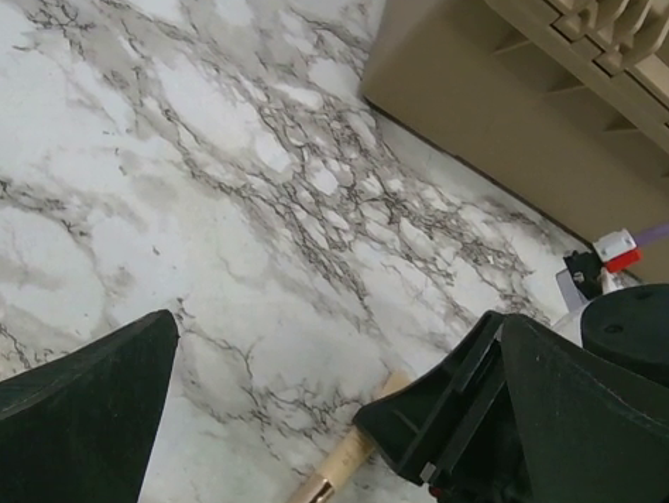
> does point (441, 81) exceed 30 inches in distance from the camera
no
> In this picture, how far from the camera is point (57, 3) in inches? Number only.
14.2
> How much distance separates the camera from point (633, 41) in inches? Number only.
13.3
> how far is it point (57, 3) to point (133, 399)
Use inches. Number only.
13.0
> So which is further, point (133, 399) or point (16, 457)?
point (133, 399)
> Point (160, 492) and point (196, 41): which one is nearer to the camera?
point (160, 492)
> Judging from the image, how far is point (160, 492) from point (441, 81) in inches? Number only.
13.1
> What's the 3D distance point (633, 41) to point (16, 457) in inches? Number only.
15.0
